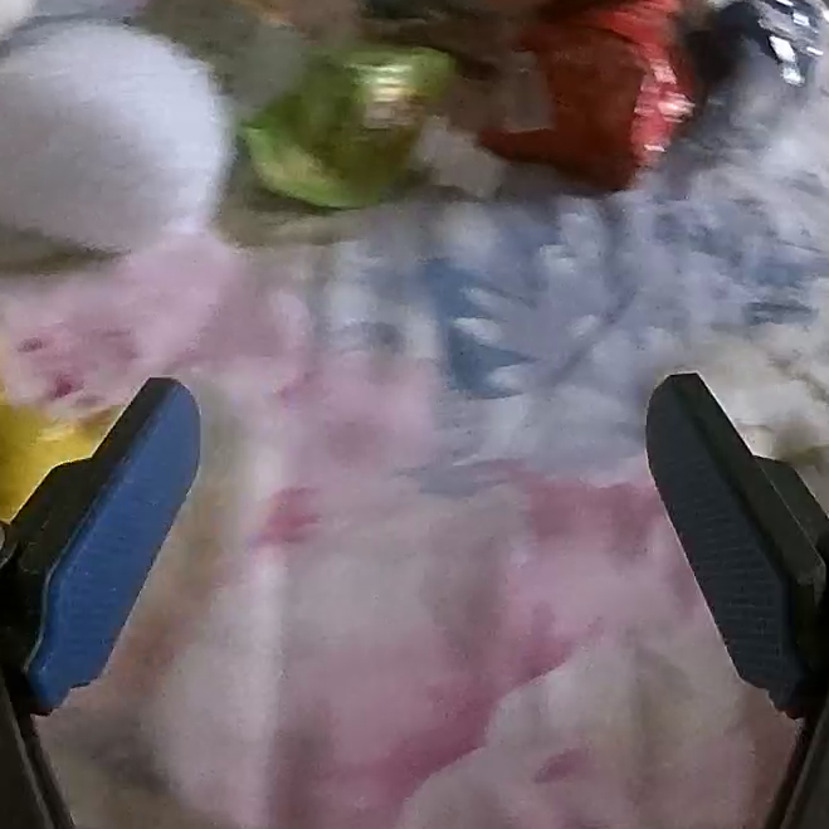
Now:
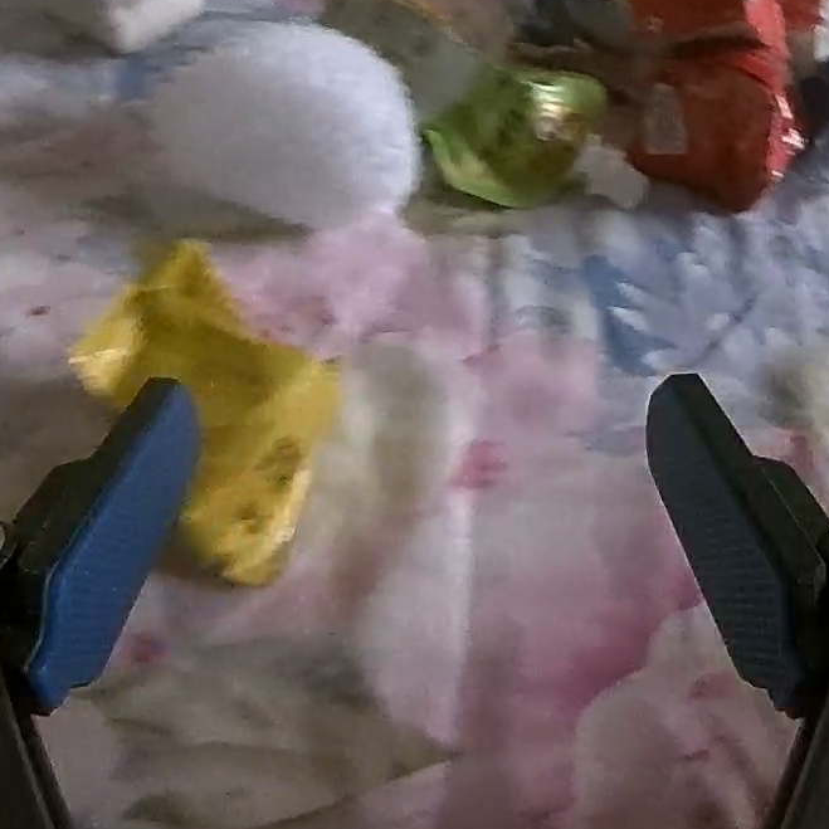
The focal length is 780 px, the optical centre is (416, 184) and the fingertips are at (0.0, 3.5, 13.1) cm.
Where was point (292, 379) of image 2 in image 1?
[28, 445]
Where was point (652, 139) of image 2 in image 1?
[512, 115]
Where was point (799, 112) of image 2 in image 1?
[685, 72]
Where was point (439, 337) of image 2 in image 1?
[250, 367]
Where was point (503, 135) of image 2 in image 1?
[334, 126]
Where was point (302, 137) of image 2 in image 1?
[93, 152]
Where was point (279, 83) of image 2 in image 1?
[66, 96]
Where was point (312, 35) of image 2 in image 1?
[109, 38]
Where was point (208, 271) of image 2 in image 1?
out of view
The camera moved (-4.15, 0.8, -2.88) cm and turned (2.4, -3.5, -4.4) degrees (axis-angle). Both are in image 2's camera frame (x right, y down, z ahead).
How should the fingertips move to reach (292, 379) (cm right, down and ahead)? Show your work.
Match in image 1: (28, 445)
Lens distortion: too large to triangulate
Depth ≈ 15.8 cm
Right of the camera ≈ -2.6 cm
Down from the camera ≈ 4.1 cm
From the fingertips = (right, down, depth) - fingertips = (-2.6, 4.1, 15.8) - (0.0, 3.5, 13.1) = (-2.6, 0.6, 2.7) cm
Between the fingers? no
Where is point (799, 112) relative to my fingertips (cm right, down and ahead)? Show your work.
Match in image 1: (685, 72)
Lens distortion: too large to triangulate
Depth ≈ 29.0 cm
Right of the camera ≈ 15.7 cm
Down from the camera ≈ -2.9 cm
From the fingertips = (right, down, depth) - fingertips = (15.7, -2.9, 29.0) - (0.0, 3.5, 13.1) = (15.7, -6.4, 15.9) cm
Between the fingers? no
